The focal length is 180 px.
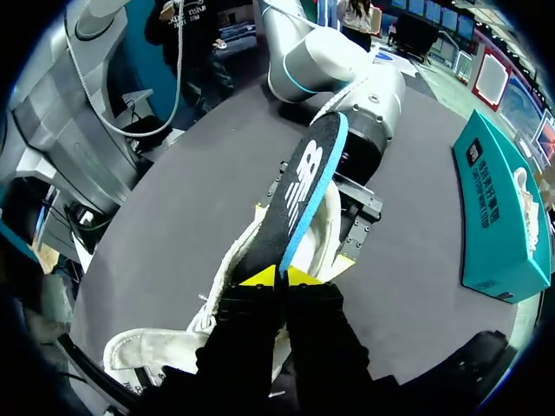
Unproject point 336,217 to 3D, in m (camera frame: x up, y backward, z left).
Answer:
(-0.014, -0.139, -0.044)

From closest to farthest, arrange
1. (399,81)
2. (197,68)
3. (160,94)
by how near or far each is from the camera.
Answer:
(399,81), (197,68), (160,94)

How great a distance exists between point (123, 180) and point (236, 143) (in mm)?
519

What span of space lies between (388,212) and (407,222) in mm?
36

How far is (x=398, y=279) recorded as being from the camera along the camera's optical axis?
188mm

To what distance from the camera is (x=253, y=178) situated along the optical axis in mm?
286

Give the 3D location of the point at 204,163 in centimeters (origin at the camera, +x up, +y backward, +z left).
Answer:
(6.6, -31.3, 14.1)

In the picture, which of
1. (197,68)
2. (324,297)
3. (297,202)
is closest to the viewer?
(324,297)

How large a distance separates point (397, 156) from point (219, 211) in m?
0.334

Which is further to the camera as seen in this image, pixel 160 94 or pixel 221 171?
pixel 160 94

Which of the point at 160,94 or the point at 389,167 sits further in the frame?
the point at 160,94

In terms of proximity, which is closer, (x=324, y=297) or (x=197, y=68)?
(x=324, y=297)

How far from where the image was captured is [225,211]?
258 millimetres

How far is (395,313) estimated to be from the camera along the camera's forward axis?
164mm

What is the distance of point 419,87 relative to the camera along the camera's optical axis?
2329 mm

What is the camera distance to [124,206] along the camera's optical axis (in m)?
0.275

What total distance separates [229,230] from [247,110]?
0.299m

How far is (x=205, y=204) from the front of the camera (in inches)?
10.48

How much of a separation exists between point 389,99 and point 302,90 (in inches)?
5.88

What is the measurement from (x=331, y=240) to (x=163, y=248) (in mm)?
239

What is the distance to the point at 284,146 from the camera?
0.320m

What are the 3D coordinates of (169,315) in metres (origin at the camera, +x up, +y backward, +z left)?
(-0.157, -0.178, 0.151)

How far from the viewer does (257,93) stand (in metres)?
0.448
